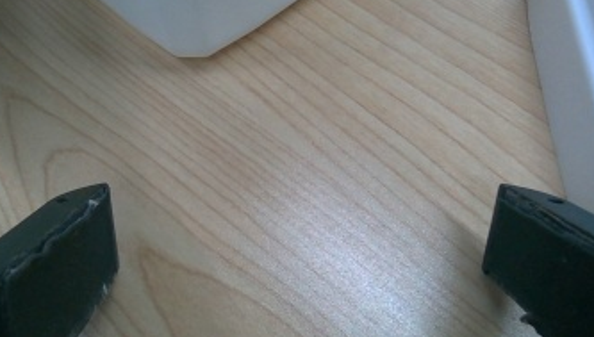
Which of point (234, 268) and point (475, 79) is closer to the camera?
point (234, 268)

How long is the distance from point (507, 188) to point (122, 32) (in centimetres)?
12.6

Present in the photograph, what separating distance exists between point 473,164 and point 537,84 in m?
0.04

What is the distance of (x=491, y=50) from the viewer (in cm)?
13.8

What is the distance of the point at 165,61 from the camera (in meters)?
0.13

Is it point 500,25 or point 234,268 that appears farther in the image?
point 500,25

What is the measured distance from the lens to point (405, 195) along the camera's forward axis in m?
0.11

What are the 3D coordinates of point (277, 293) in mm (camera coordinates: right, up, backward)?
(-5, -31, -95)

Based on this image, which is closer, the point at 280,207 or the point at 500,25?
the point at 280,207

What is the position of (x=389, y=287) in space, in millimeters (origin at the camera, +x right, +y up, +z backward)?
(23, -30, -98)

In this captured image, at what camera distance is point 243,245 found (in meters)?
0.10

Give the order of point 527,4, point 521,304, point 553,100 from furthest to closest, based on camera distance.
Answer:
point 527,4, point 553,100, point 521,304

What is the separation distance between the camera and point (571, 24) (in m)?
0.12

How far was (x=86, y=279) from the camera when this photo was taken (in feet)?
0.23

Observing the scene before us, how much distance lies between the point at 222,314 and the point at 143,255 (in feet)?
0.08

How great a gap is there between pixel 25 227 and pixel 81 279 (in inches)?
0.52

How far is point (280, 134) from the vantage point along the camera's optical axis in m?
0.12

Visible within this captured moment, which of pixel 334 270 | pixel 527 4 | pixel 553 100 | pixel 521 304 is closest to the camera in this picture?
pixel 521 304

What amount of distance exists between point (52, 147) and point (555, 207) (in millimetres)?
126

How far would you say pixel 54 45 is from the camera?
0.13 metres

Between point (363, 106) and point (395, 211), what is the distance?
0.04 meters

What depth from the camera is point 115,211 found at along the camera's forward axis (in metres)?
0.10

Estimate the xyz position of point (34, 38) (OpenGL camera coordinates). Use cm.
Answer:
(-9.2, 4.6, -12.9)
